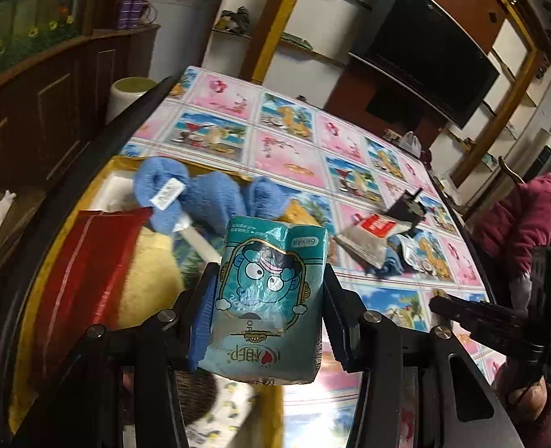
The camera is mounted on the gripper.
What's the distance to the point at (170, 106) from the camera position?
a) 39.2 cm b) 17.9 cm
a
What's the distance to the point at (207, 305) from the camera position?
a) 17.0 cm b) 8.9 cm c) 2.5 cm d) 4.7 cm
b
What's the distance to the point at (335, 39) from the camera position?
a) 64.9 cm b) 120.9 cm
b
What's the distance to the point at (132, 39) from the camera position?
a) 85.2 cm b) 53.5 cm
a
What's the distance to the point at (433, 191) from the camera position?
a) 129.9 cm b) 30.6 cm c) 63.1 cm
c
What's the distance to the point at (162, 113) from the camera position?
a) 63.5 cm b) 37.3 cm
b
